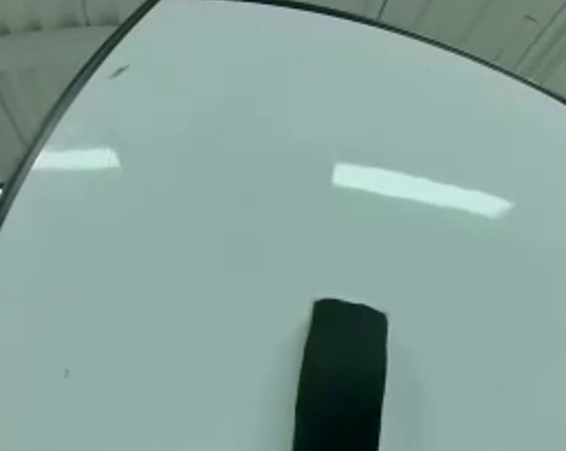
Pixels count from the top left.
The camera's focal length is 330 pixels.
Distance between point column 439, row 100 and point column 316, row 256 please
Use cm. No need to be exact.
26
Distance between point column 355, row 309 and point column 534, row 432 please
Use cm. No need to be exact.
18
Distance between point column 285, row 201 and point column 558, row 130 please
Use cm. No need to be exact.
41
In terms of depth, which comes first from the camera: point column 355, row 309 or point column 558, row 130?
point column 355, row 309
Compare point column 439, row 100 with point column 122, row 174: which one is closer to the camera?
point column 122, row 174
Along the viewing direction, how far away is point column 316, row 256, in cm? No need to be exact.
25
